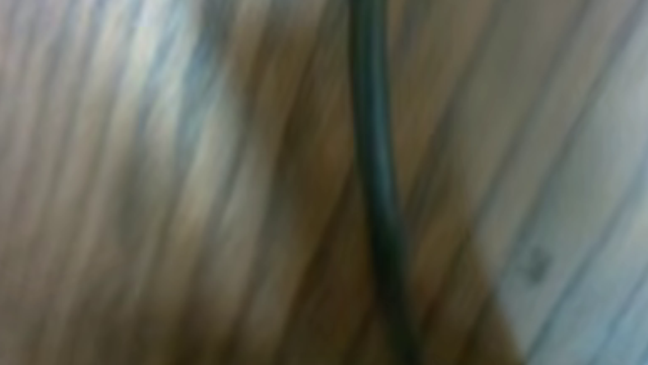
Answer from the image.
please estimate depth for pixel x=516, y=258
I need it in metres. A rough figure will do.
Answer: 0.09 metres
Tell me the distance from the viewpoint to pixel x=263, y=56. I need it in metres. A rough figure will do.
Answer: 0.08 metres
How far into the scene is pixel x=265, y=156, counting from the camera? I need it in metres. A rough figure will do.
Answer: 0.09 metres
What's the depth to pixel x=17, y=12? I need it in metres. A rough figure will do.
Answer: 0.08 metres
